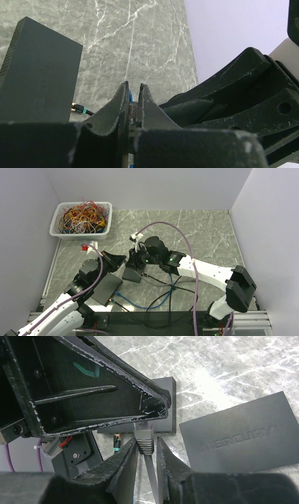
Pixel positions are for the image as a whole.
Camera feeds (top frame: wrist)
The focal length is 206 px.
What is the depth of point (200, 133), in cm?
3.2
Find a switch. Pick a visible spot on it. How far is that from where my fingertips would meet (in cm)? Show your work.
Where the fingertips would meet: at (136, 88), depth ≈ 14.9 cm
Switch: at (36, 77), depth ≈ 27.4 cm
Ahead = object depth − fingertip depth = 27.4 − 14.9 = 12.5 cm
Right of the fingertips ≈ -14.1 cm
Down from the fingertips ≈ 0.2 cm
Straight-line distance = √(ahead² + right² + down²) = √(12.5² + (-14.1)² + 0.2²) = 18.8 cm
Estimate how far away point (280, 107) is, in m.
0.125
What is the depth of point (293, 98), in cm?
12.1
